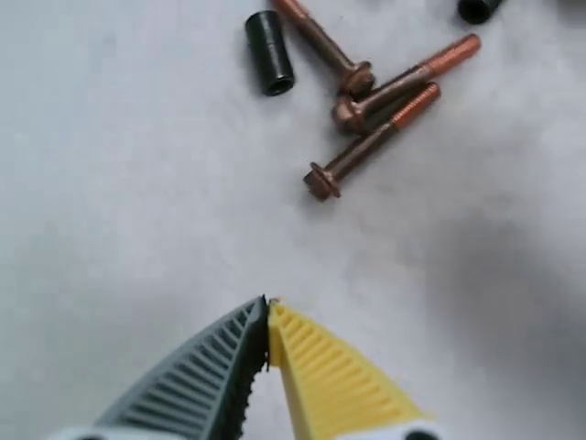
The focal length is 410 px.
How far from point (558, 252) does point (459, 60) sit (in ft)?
0.321

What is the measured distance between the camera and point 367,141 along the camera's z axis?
189mm

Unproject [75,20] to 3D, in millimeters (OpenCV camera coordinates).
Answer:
(-124, -113, 234)

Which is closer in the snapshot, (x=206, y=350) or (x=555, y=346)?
(x=206, y=350)

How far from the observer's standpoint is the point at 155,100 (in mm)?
221

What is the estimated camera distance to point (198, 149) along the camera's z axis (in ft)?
0.701

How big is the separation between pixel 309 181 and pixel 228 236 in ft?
0.170

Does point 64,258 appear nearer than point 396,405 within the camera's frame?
No

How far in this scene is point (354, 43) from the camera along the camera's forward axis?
205 mm

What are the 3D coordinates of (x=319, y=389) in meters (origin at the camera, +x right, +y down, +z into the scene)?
(0.005, 0.037, 0.092)

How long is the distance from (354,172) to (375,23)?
75mm

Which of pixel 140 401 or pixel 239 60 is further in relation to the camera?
pixel 239 60

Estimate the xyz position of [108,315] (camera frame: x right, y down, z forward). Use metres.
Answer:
(-0.097, 0.049, 0.216)

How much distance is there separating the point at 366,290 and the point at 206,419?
0.127m

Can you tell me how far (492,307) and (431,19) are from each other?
0.139 meters

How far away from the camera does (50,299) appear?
0.221 meters

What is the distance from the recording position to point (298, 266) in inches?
7.95

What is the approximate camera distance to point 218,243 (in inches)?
8.22

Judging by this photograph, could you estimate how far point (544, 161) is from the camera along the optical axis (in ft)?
0.617

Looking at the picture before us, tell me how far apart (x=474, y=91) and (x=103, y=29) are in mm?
200

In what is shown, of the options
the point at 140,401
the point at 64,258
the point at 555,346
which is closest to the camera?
the point at 140,401

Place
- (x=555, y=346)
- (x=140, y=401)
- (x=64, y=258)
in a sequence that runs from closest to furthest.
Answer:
(x=140, y=401) → (x=555, y=346) → (x=64, y=258)

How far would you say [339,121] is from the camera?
194mm
